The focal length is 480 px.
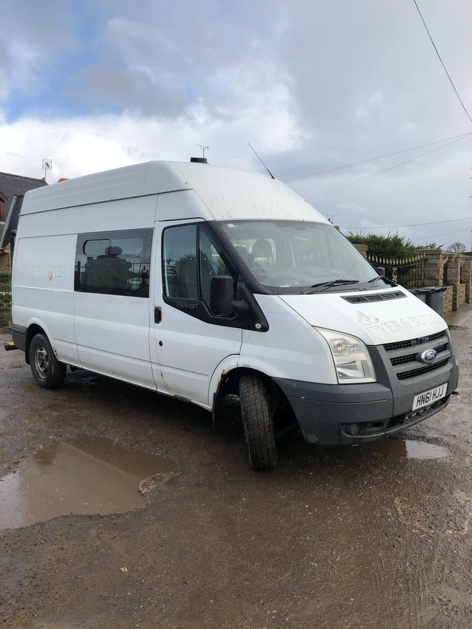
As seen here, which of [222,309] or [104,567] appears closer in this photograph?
[104,567]

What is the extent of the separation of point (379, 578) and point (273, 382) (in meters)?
1.55

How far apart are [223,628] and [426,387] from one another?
2258mm

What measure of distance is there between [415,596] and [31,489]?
293 cm

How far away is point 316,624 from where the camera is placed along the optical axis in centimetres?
240

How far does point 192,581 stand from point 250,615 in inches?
16.8

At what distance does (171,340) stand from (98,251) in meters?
1.65

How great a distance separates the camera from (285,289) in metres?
3.81

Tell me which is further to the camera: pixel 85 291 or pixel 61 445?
pixel 85 291

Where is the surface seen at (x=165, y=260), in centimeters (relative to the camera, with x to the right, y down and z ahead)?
(-68, -52, 458)

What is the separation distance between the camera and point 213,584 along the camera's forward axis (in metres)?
2.71

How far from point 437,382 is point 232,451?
190 cm

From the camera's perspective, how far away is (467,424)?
5.08 m

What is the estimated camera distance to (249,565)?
2869 millimetres

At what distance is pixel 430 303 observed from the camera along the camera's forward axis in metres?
8.98

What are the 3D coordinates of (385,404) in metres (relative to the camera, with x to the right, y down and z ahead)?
(1.07, 0.64, 3.42)

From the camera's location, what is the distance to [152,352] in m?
4.71

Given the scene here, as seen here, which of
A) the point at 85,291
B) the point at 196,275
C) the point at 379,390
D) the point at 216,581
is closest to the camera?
the point at 216,581

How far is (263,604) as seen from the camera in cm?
255

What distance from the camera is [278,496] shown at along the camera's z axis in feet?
11.9

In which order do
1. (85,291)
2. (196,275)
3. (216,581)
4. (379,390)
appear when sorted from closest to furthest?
(216,581) → (379,390) → (196,275) → (85,291)

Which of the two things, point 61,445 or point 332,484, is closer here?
point 332,484

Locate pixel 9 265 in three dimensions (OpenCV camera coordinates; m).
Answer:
(-12.96, -2.83, 27.38)
